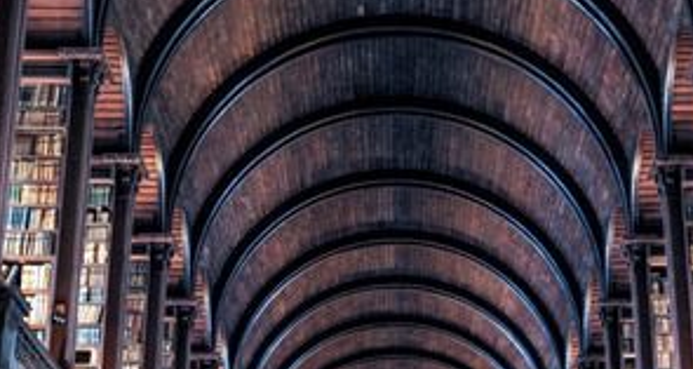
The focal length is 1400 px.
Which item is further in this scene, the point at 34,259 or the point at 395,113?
the point at 395,113

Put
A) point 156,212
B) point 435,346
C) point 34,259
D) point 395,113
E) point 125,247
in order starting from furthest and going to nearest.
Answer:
point 435,346 → point 395,113 → point 156,212 → point 125,247 → point 34,259

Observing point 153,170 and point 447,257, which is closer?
point 153,170

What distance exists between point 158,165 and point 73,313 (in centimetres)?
594

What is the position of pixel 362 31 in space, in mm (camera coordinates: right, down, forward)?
(246, -2236, 20721)

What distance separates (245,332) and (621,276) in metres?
9.77

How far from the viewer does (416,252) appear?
29.9 meters

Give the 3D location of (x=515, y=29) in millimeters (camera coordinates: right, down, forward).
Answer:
(2443, -2233, 20284)

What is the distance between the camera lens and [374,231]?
2865 centimetres

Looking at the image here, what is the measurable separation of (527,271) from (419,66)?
6.75 meters

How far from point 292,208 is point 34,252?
1222 cm

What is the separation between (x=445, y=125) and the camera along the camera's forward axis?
24.2m

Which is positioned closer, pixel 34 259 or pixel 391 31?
pixel 34 259

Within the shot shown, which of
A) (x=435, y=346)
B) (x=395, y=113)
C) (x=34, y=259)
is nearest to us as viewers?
(x=34, y=259)

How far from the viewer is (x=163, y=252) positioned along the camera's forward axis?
19.1 m

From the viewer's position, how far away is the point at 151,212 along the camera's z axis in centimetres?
1927

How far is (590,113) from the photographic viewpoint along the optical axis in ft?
65.2

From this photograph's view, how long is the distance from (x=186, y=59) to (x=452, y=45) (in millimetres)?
4421

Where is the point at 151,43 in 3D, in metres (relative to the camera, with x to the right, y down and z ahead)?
(-2.41, -1.74, 17.57)

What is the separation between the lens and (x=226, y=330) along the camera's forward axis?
27.6m

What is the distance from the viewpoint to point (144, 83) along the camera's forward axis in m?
17.2

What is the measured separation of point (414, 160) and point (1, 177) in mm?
15107

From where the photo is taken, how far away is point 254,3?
1936 centimetres
